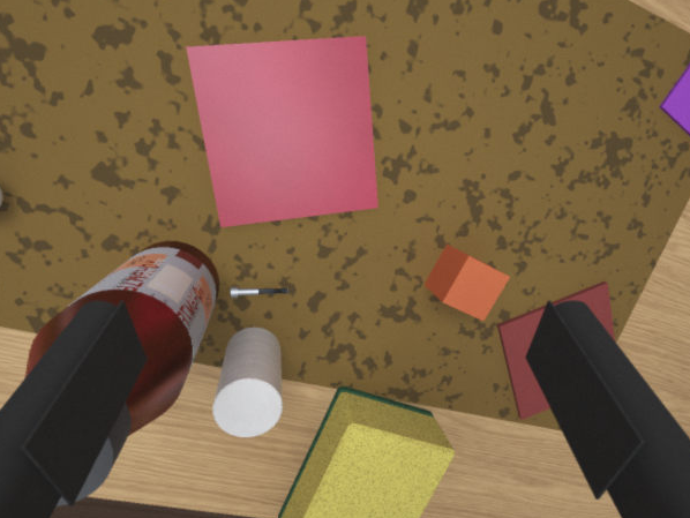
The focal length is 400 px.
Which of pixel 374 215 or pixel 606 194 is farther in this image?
pixel 606 194

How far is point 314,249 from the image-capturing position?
228 mm

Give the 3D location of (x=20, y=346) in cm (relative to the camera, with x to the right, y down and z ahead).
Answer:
(-17.6, 4.8, 21.6)

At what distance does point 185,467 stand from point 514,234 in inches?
10.05

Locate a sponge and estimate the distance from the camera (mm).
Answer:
[366,471], 226 mm

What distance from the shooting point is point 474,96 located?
0.220 m

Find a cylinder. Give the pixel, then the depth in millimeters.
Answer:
[249,384], 181 millimeters

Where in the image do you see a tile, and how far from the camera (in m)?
[286,127], 0.206 m

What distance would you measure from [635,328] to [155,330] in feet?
1.033

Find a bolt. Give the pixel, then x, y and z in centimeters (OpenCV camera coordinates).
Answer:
[255, 291], at (-5.0, 1.8, 22.3)

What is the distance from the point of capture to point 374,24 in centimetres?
20.2

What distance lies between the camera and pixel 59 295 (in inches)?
8.30

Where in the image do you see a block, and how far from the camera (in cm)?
(465, 283), 21.7 cm

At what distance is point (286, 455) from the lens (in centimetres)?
26.4

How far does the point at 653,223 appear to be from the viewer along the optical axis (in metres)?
0.262

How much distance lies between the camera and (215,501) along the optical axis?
0.264 metres

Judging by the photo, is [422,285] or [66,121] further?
[422,285]

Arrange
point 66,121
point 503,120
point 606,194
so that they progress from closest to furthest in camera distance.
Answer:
point 66,121 → point 503,120 → point 606,194

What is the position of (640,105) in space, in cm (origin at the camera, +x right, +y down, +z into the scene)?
(17.8, -9.2, 23.8)

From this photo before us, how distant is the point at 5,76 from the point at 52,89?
19 millimetres

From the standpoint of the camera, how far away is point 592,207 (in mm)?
251

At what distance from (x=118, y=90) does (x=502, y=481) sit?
359 millimetres
